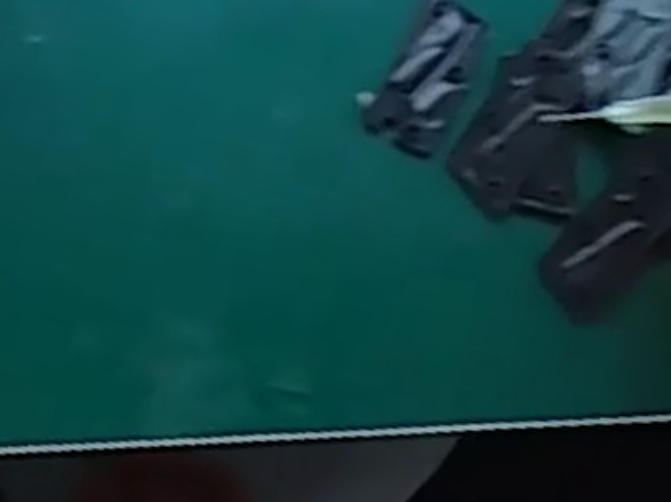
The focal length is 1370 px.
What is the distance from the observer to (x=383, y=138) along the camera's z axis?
0.296 metres

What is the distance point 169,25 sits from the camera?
0.293 metres

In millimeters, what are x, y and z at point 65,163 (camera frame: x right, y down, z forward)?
(-57, -19, 291)

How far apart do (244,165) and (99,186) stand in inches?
1.22

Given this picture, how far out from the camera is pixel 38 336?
28.8 cm

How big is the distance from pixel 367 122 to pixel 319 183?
17mm

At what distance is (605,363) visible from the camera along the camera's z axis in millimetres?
298

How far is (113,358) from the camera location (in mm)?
289

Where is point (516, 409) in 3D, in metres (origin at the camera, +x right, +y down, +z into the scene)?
(0.039, 0.034, 0.296)

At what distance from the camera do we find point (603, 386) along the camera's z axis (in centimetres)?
29.7

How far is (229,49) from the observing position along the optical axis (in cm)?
29.4

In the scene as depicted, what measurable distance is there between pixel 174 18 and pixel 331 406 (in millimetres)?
89

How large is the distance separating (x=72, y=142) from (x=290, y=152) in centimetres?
4.6

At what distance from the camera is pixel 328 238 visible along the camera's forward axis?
29.4 centimetres

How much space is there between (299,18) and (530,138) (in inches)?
2.21

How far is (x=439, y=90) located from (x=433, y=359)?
0.191 ft

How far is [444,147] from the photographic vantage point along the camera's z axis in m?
0.297

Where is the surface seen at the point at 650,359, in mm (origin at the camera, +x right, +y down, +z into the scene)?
(68, 23, 298)
